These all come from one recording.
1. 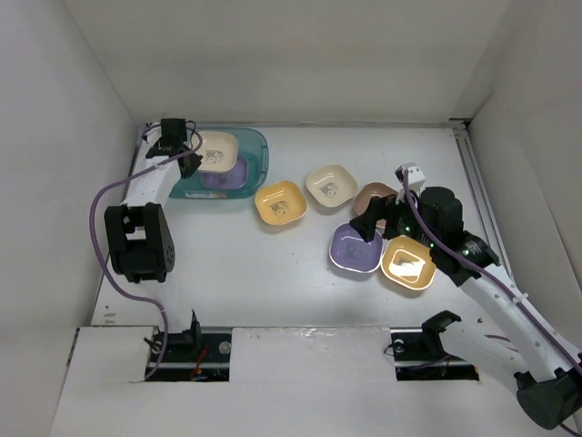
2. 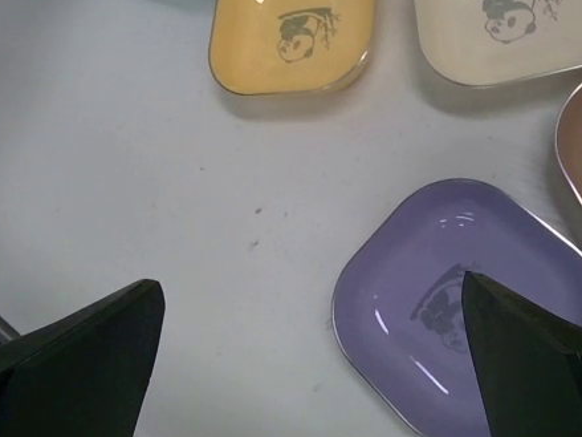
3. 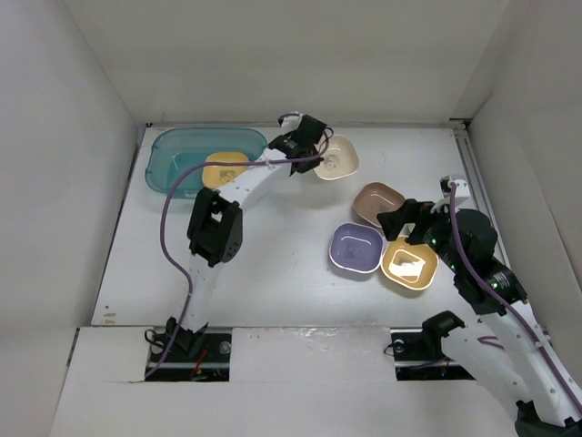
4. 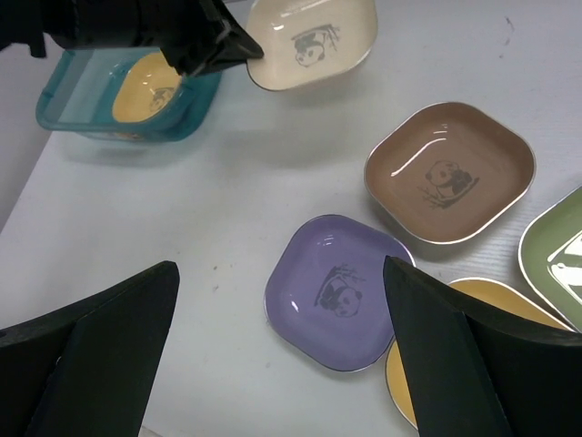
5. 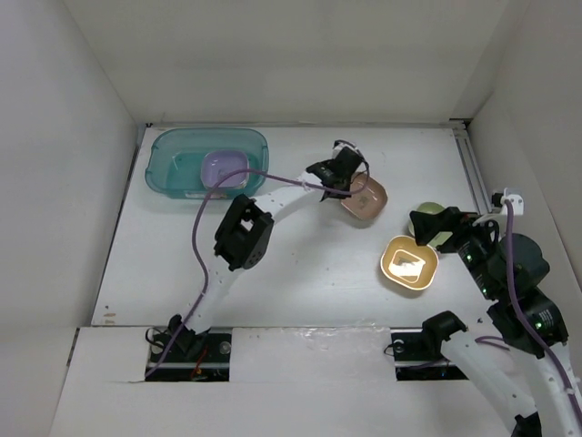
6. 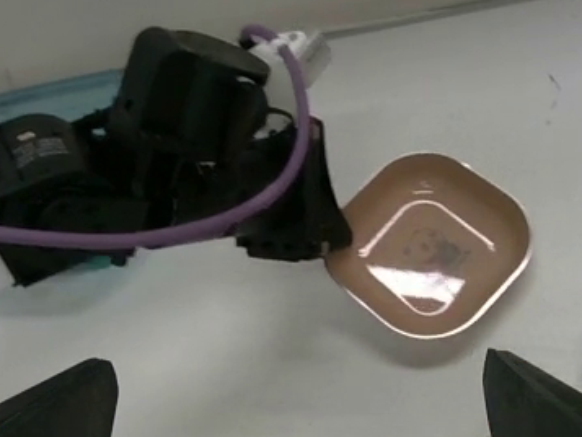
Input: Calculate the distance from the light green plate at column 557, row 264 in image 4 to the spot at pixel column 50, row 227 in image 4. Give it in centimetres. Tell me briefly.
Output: About 75.5 cm.
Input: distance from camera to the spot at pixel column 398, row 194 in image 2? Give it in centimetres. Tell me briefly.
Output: That's 37.4 cm.
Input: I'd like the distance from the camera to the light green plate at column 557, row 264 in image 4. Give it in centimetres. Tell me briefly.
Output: Close to 31.9 cm.
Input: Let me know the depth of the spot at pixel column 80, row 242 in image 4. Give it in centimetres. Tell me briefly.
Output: The depth is 59.6 cm.
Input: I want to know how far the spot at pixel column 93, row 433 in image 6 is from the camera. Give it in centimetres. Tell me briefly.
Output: It's roughly 13.2 cm from the lens.
